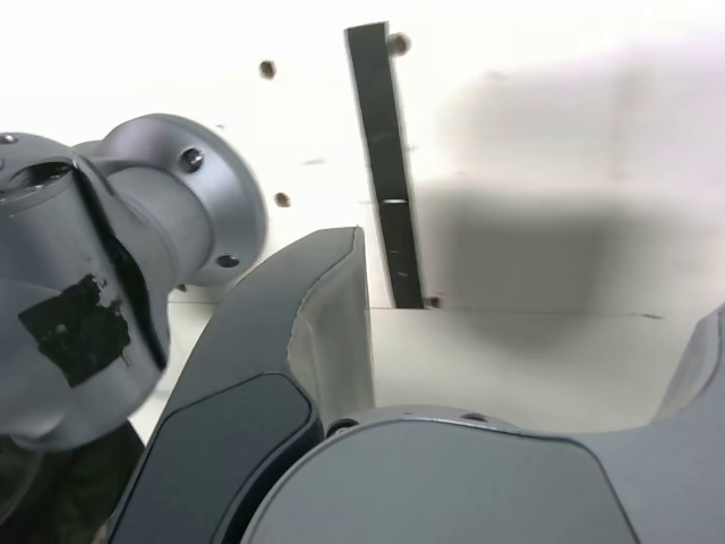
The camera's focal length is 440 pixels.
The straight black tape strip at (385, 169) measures 1.9 centimeters across.
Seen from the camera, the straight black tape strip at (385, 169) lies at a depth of 21.9 centimeters.
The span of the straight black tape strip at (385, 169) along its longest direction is 14.7 centimeters.
